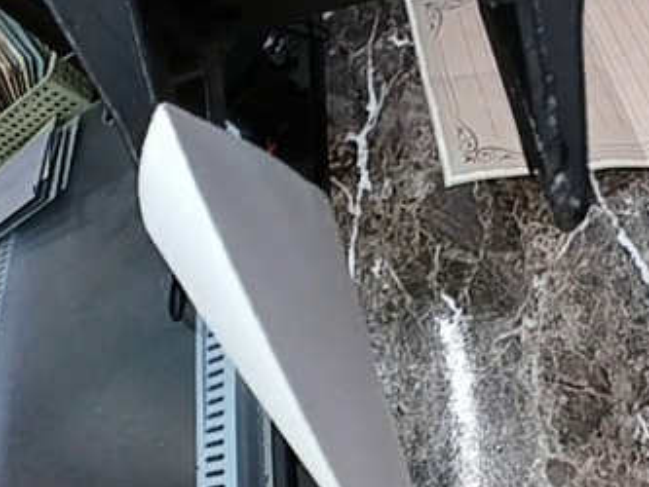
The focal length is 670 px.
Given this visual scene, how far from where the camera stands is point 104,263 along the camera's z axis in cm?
63.3

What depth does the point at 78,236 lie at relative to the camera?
0.684m

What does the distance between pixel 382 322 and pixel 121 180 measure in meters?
0.374

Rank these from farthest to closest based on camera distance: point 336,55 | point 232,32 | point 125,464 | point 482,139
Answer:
point 336,55 → point 125,464 → point 482,139 → point 232,32

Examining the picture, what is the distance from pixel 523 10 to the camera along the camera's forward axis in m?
0.104

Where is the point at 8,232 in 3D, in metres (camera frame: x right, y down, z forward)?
(-0.400, -0.013, 0.783)

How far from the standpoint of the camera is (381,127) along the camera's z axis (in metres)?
0.506

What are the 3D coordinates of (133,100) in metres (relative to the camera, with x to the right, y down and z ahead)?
(-0.033, -0.025, 0.111)

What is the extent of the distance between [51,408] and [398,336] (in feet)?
1.208

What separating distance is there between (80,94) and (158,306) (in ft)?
1.180

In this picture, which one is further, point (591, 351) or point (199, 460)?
point (199, 460)

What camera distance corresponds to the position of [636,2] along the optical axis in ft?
1.384

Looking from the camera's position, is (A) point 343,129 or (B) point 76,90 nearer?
(A) point 343,129

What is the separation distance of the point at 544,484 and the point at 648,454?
0.058 m

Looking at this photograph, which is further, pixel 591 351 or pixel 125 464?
pixel 125 464

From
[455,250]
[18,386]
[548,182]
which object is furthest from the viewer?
[18,386]

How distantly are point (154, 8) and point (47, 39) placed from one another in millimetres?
678

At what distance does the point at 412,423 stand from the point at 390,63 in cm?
29.5

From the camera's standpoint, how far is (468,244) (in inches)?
16.48

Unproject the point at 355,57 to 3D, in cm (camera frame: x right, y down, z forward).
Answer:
(2.5, -16.0, 56.1)

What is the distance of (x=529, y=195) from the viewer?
16.11 inches

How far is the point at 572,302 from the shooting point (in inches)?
14.30

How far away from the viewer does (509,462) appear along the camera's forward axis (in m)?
0.343
